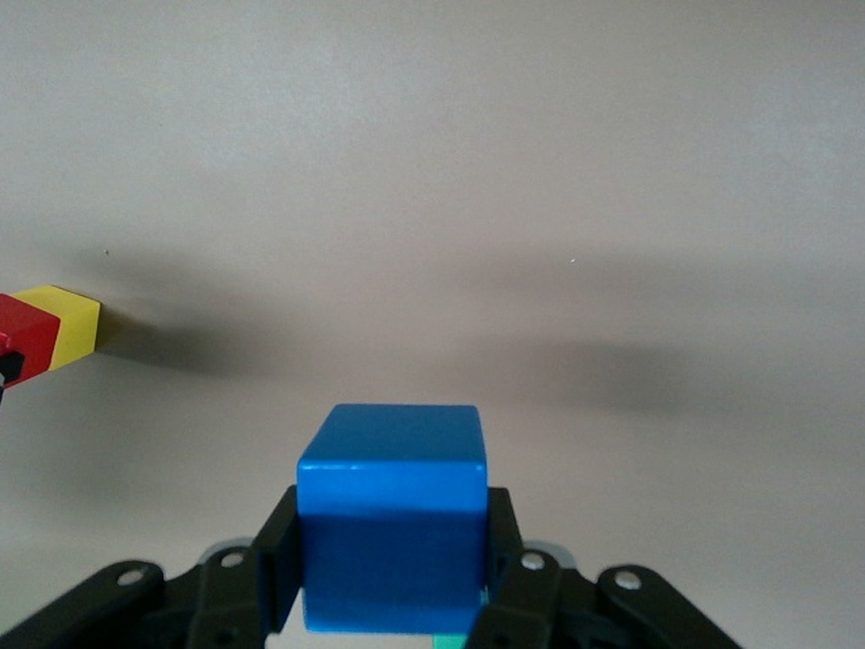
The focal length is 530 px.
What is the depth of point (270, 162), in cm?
40.7
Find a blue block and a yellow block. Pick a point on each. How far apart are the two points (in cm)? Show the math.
Blue block: at (392, 476), depth ≈ 13.1 cm
Yellow block: at (76, 311), depth ≈ 42.6 cm
Difference across the image ≈ 28.9 cm
Depth difference = 42.6 - 13.1 = 29.5 cm
Total distance = √(difference across the image² + depth difference²) = √(28.9² + 29.5²) = 41.3 cm
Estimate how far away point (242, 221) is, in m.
0.42
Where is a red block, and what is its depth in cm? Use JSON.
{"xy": [29, 327], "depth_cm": 38.2}
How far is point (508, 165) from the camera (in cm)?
39.3
